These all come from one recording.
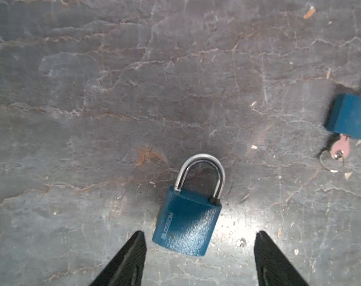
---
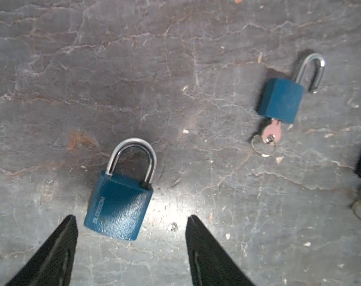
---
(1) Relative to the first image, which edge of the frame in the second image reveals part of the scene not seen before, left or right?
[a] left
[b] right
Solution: [b] right
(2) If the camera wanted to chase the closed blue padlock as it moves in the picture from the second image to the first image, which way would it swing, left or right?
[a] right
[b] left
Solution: [a] right
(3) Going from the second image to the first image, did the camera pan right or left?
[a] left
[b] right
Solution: [a] left
